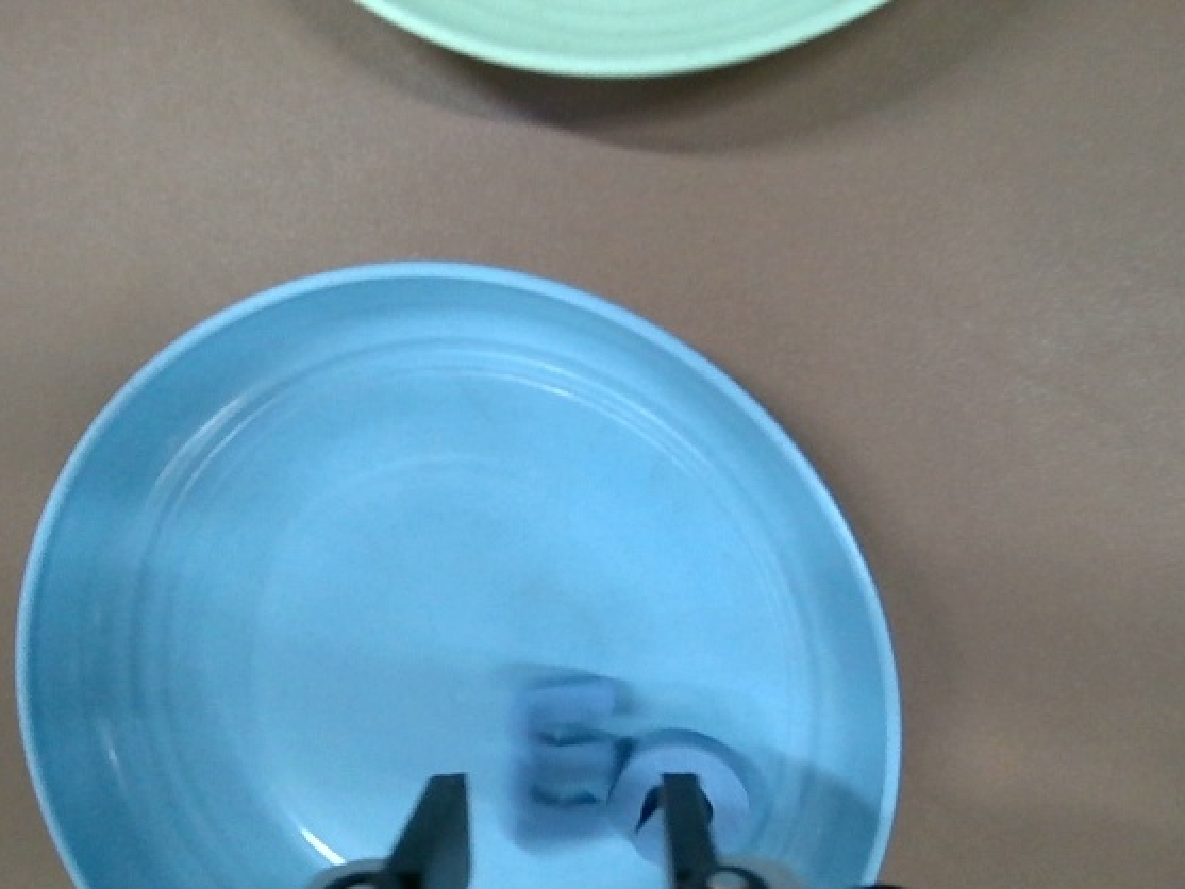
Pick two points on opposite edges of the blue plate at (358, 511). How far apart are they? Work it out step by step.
Real span ≈ 20.4 cm
Opposite edges: (15, 642), (890, 642)
Span in the image = 890 - 15 = 875 px
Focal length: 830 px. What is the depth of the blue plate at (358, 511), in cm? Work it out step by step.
Distance = focal length × real span / span in the image = 830 × 20.4 / 875 = 19.4 cm
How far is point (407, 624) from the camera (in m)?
0.208
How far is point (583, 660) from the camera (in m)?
0.203
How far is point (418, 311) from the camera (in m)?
0.182
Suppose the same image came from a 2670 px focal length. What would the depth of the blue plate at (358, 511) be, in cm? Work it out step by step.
Distance = focal length × real span / span in the image = 2670 × 20.4 / 875 = 62.2 cm
